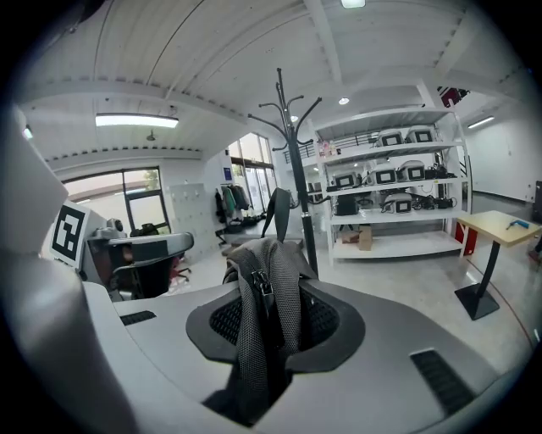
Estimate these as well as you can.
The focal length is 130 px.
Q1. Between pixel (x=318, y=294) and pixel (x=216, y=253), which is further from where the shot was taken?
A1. My answer is pixel (x=216, y=253).

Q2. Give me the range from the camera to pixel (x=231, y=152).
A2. It's 14.2 feet away.

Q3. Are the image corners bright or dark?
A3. The corners are dark, as the wide-angle lens leaves a black border there.

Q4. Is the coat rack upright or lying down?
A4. The coat rack is standing upright.

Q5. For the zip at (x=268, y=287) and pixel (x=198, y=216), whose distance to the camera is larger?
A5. Looks like pixel (x=198, y=216).

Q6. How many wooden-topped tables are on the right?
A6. There is one wooden-topped table on the right.

